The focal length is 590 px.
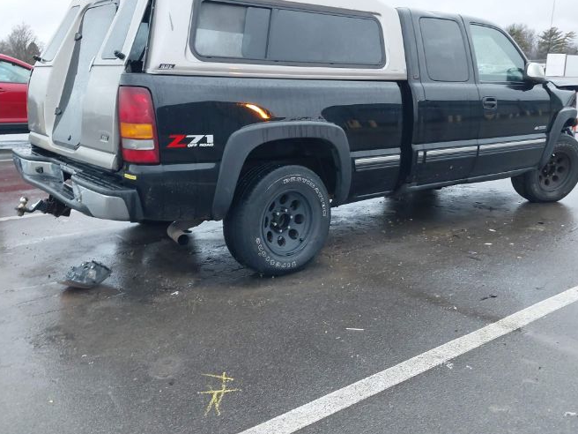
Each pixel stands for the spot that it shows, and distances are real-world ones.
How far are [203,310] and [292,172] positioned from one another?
1.25 metres

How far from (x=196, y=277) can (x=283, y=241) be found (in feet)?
2.47

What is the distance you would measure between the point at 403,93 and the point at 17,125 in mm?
7990

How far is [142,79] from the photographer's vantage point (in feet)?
12.4

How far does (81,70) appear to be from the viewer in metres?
4.94

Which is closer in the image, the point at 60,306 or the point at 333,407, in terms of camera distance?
the point at 333,407

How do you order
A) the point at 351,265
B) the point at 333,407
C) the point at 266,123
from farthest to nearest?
the point at 351,265 > the point at 266,123 > the point at 333,407

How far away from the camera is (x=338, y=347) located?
3.60m

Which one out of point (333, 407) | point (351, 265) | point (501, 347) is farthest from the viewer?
point (351, 265)

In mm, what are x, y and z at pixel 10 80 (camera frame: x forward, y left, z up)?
(10684, 5091, 2485)

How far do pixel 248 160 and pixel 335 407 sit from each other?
218 centimetres

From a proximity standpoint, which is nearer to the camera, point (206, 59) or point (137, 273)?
point (206, 59)

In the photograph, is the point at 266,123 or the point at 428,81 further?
the point at 428,81

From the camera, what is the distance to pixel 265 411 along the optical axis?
9.68 ft

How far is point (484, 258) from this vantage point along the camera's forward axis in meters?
5.24

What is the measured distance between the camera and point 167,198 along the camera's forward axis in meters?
4.00

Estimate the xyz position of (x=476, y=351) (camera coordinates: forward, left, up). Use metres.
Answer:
(3.55, -1.11, -0.79)

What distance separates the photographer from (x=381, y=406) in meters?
2.99

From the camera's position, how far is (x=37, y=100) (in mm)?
5305

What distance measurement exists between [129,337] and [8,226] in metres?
3.19

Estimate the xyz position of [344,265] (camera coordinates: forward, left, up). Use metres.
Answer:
(5.05, -0.47, -0.41)

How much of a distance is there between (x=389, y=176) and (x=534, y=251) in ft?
4.88

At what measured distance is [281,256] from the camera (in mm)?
4668
